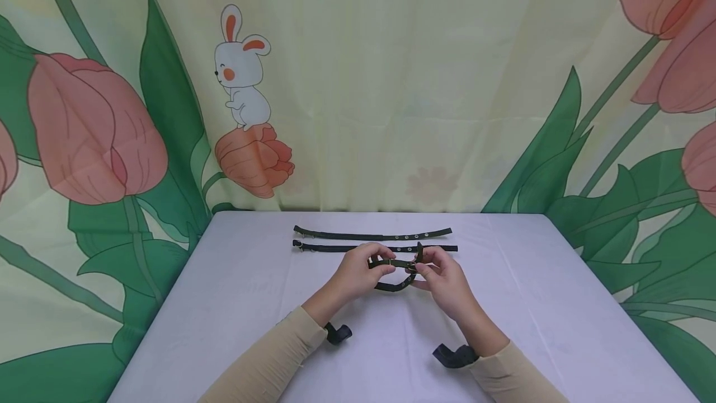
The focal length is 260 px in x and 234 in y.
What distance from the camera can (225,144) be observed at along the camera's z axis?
0.589 meters

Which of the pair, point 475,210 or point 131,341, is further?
point 475,210

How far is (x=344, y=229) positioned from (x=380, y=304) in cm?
24.0

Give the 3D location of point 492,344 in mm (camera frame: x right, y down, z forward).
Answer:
(210, 240, 397)

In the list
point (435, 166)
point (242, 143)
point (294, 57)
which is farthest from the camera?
point (435, 166)

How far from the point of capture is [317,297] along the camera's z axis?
461 millimetres

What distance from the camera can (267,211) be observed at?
0.793 meters

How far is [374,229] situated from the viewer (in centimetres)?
73.1

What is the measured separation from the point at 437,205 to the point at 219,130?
61.4 cm

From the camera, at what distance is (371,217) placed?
0.779 meters

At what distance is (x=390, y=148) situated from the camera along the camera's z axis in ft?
2.111

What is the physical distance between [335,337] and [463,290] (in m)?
0.244

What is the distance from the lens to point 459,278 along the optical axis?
1.478 feet

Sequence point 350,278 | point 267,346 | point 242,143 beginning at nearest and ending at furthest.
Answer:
point 267,346 → point 350,278 → point 242,143

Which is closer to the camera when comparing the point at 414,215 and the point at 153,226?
the point at 153,226

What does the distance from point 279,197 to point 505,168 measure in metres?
0.647

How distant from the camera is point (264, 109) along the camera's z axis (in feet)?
1.944

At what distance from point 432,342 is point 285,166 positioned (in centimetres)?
57.2

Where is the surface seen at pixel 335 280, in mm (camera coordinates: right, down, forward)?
(-35, 155, 466)

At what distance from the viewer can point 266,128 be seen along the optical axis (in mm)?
631

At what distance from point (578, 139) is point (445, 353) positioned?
1.959 feet

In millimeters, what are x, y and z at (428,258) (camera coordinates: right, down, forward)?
(146, 124, 517)

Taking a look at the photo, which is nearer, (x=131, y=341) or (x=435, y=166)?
(x=131, y=341)
